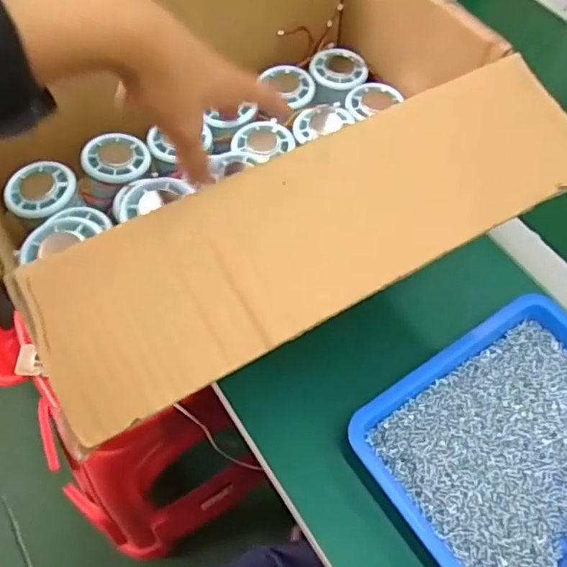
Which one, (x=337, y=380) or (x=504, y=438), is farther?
(x=337, y=380)

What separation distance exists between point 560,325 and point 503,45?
9.05 inches

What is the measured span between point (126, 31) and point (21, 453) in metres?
1.206

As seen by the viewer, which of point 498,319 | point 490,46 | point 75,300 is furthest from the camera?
point 498,319

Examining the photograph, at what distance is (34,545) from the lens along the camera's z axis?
1.250 meters

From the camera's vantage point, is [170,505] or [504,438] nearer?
[504,438]

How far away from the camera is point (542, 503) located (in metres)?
0.406

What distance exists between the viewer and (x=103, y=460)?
71.2 centimetres

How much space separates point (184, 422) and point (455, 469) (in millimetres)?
414

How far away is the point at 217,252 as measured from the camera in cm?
30.8

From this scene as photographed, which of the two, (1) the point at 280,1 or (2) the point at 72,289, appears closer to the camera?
(2) the point at 72,289

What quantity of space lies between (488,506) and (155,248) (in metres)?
0.295

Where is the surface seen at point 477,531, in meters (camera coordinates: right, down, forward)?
(0.134, 0.172, 0.387)

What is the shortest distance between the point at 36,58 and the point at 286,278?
15.9 cm

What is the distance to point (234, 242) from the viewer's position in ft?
1.020

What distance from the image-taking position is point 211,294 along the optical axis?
0.301 meters

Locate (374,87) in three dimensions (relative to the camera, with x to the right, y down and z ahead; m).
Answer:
(0.088, -0.190, 0.541)

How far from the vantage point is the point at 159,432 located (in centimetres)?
72.8

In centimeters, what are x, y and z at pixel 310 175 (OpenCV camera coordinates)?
(1.6, -6.5, 33.9)

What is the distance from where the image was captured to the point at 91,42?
0.252 metres

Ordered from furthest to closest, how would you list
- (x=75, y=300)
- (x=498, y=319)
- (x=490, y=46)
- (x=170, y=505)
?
(x=170, y=505)
(x=498, y=319)
(x=490, y=46)
(x=75, y=300)

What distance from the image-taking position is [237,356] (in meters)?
0.293

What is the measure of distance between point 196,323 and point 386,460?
7.97 inches
